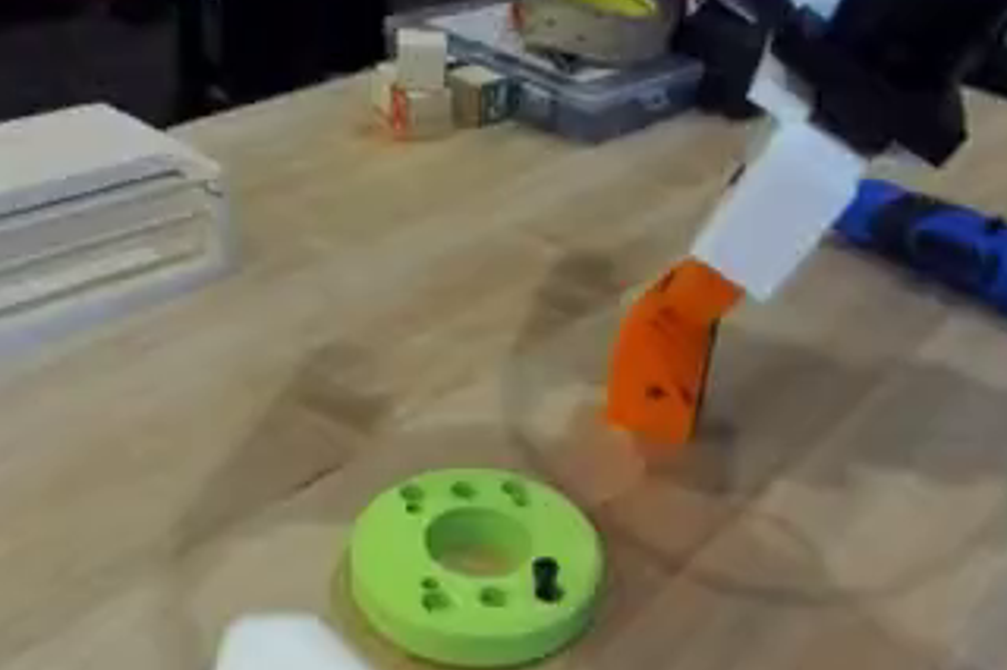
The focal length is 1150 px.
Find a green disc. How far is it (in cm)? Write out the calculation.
Pixel: (470, 542)
Endpoints: (350, 569), (602, 569)
Apparent size = 602 − 350 = 252 px
Real size ≈ 8.6 cm
Depth = focal length × real size / apparent size = 1150 × 8.6 / 252 = 39.2 cm
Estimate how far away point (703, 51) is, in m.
0.800
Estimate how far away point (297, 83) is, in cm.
268.8
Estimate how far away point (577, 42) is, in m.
0.755
